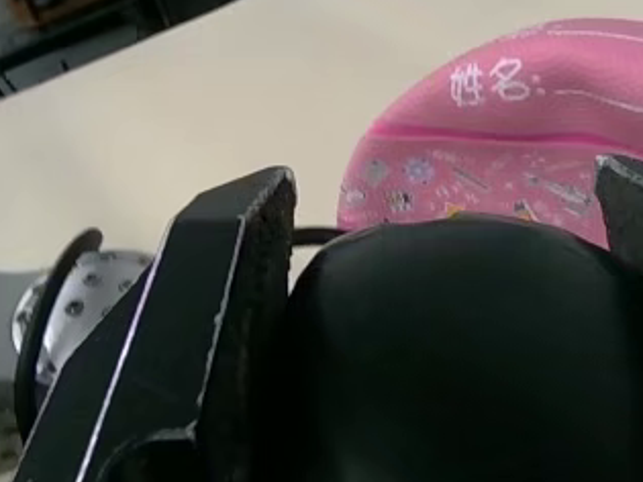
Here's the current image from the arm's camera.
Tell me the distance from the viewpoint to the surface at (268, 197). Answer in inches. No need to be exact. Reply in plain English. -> The surface at (268, 197) has a depth from the camera of 3 inches.
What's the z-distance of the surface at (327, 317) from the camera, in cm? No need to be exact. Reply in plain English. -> The surface at (327, 317) has a depth from the camera of 8 centimeters.
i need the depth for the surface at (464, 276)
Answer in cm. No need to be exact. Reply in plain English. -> The distance between the lens and the surface at (464, 276) is 8 centimeters.
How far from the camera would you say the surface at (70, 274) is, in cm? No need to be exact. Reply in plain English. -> From the viewpoint of this photo, the surface at (70, 274) is 25 centimeters away.
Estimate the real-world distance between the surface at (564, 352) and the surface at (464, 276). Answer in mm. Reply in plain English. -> The straight-line distance between the surface at (564, 352) and the surface at (464, 276) is 12 millimeters.
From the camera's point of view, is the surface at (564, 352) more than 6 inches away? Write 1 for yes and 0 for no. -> 0
